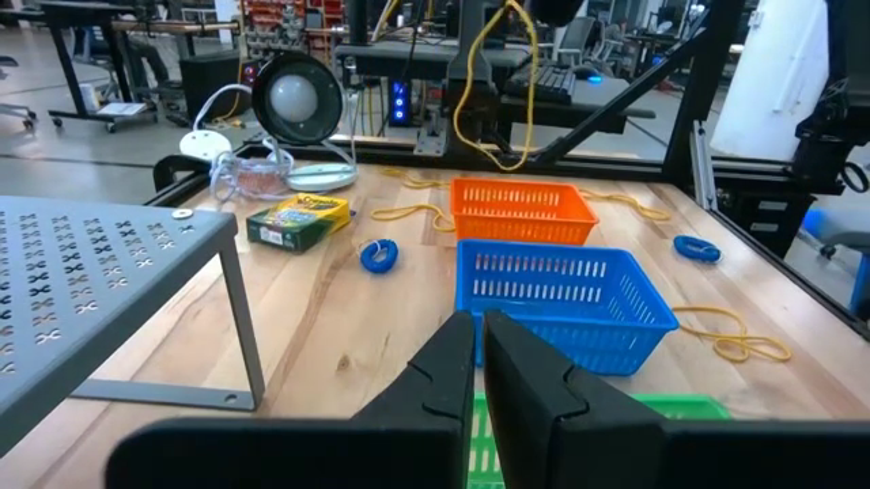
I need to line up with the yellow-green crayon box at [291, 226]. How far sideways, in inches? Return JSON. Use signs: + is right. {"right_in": -6.6}
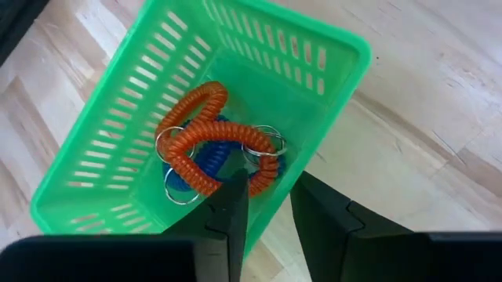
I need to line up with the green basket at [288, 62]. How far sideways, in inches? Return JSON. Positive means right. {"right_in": 0.4}
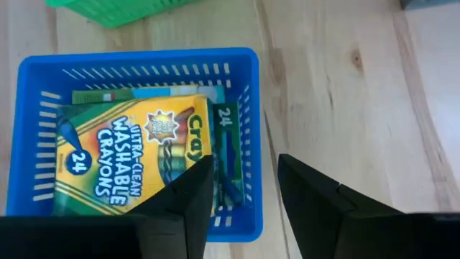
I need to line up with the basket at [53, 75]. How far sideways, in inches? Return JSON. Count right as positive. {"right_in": -5.1}
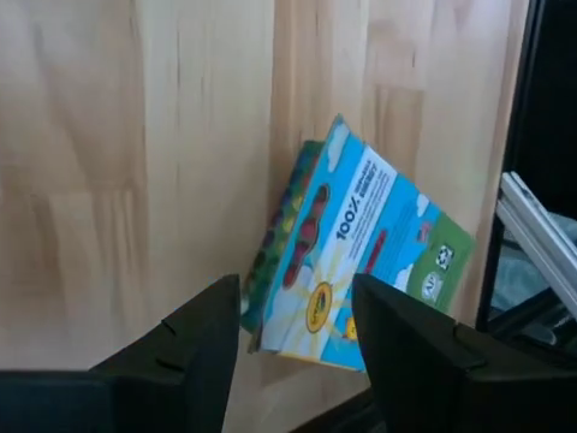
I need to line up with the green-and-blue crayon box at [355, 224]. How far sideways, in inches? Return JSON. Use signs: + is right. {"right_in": 0.7}
